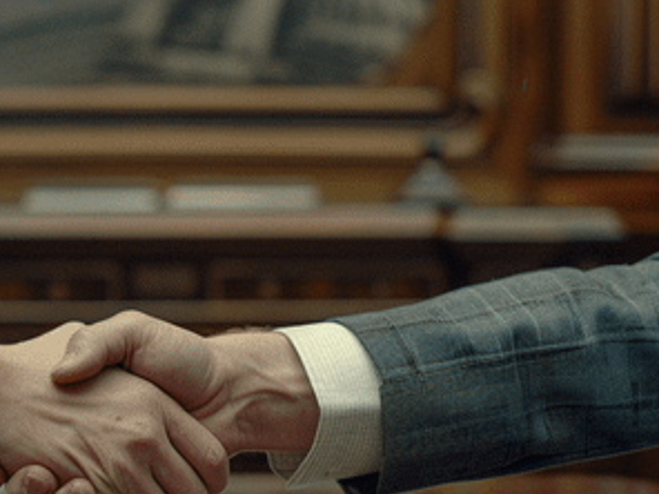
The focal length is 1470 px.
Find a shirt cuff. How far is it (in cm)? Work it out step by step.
Position in the image: (337, 408)
Edge pixels: (335, 479), (337, 323)
Size in pixels = √((337 − 335)² + (479 − 323)²) = 156 px
Physical size ≈ 8.6 cm
Depth = focal length × physical size / size in pixels = 1470 × 8.6 / 156 = 81.0 cm
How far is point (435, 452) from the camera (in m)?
0.778
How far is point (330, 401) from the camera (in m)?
0.804
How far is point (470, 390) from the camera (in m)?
0.776
